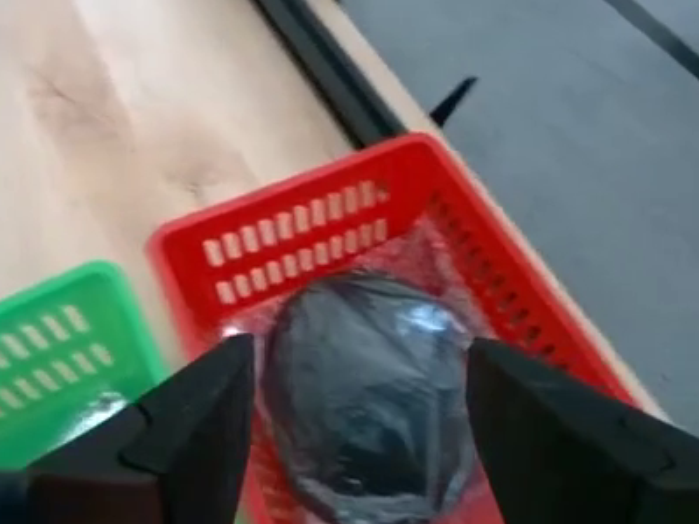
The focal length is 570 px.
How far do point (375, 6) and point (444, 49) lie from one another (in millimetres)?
261

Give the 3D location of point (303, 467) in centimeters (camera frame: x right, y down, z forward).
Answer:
(-1.5, 6.5, 17.8)

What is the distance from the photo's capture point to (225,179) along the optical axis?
0.271 m

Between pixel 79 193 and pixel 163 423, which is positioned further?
pixel 79 193

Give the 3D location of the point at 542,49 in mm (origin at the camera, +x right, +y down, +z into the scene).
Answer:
(539, -598, 1631)

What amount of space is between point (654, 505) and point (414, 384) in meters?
0.127

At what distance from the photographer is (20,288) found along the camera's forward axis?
23.4cm

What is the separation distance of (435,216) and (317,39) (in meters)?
0.131

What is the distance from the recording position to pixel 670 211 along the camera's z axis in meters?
1.366

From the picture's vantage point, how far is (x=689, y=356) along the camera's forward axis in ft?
3.865

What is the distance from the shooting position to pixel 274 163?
277 mm

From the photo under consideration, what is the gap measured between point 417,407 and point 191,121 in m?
0.189

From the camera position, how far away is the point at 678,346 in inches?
46.75

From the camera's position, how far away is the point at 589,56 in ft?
5.343

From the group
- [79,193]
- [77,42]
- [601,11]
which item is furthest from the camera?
[601,11]

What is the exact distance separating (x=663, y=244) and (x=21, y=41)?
4.411 feet

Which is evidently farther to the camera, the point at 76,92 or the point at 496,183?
the point at 496,183

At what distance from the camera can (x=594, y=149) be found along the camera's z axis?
144.8 cm

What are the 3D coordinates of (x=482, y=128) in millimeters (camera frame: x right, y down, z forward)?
(332, -336, 1453)

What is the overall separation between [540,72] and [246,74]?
145.5 cm

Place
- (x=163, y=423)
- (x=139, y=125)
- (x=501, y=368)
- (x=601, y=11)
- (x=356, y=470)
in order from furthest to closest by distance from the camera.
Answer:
(x=601, y=11) > (x=139, y=125) > (x=356, y=470) > (x=501, y=368) > (x=163, y=423)

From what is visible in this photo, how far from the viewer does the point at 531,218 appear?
52.02 inches

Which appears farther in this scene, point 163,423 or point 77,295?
point 77,295
